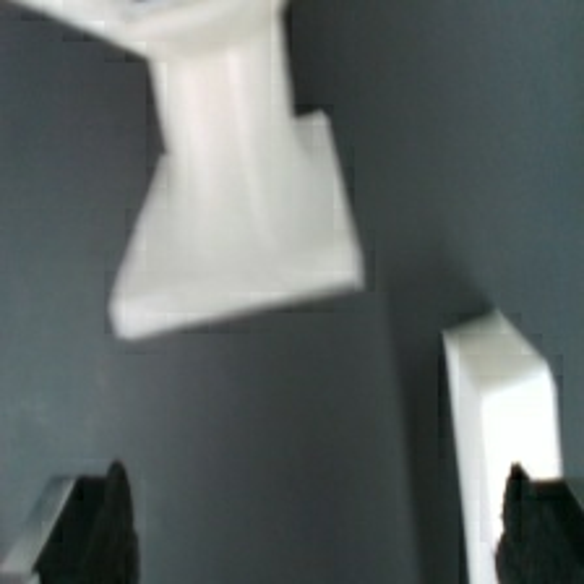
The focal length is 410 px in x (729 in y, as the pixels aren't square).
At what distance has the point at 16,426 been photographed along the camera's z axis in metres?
0.157

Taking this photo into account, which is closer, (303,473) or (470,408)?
(470,408)

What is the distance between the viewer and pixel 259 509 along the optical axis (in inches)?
6.39

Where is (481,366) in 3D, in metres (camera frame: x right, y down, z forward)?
(0.059, 0.014, 0.133)

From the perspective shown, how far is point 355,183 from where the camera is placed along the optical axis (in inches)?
5.70

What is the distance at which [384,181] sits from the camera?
0.145 m

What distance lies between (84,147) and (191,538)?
3.60 inches

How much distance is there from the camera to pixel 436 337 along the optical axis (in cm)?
15.3

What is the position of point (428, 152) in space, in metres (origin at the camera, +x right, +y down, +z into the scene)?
(0.046, -0.026, 0.143)

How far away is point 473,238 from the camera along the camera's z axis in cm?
14.8

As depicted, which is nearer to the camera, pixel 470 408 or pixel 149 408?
pixel 470 408

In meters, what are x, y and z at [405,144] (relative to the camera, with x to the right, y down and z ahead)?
(0.038, -0.028, 0.143)

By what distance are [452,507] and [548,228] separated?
0.225ft

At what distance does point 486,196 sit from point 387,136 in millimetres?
37

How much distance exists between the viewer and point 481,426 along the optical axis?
0.127m

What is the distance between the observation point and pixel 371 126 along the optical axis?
0.466ft

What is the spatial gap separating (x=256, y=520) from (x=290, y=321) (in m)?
0.048

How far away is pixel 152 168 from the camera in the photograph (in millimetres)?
144

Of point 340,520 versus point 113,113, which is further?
point 340,520

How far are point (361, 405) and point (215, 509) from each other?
0.062 m

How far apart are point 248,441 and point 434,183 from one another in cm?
8.7
